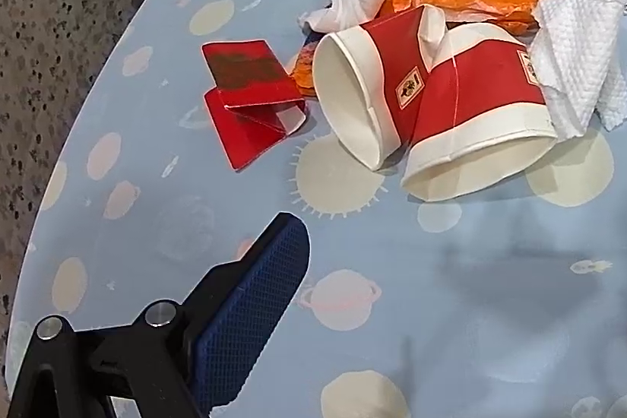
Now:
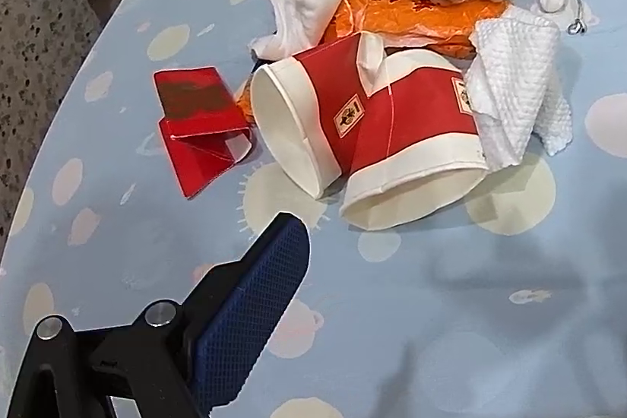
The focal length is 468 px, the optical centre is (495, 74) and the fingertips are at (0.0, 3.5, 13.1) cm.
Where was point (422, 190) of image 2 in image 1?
[486, 160]
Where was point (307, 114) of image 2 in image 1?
[373, 83]
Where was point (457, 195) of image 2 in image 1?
[520, 166]
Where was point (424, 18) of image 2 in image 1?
out of view
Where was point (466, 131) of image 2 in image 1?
[534, 101]
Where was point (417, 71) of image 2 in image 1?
[482, 43]
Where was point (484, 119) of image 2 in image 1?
[548, 91]
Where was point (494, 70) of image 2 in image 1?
[559, 43]
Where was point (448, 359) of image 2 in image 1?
[508, 331]
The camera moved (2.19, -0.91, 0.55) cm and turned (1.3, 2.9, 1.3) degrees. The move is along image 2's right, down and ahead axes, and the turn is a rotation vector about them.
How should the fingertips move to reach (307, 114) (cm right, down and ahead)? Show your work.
Match in image 1: (373, 83)
Lens distortion: too large to triangulate
Estimated depth ≈ 22.8 cm
Right of the camera ≈ -9.7 cm
Down from the camera ≈ 2.1 cm
Offset = (right, down, depth) - fingertips = (-9.7, 2.1, 22.8) - (0.0, 3.5, 13.1) = (-9.7, -1.4, 9.7) cm
Between the fingers? no
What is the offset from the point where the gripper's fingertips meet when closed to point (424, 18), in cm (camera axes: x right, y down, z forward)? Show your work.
Match in image 1: out of view, so can't triangulate
Estimated depth ≈ 32.1 cm
Right of the camera = (x - centre x) * depth / focal length = (424 - 495) * 32.1 / 468 = -4.9 cm
Down from the camera = (y - centre y) * depth / focal length = (18 - 74) * 32.1 / 468 = -3.8 cm
Offset = (right, down, depth) - fingertips = (-4.9, -3.8, 32.1) - (0.0, 3.5, 13.1) = (-4.9, -7.3, 19.0) cm
Between the fingers? no
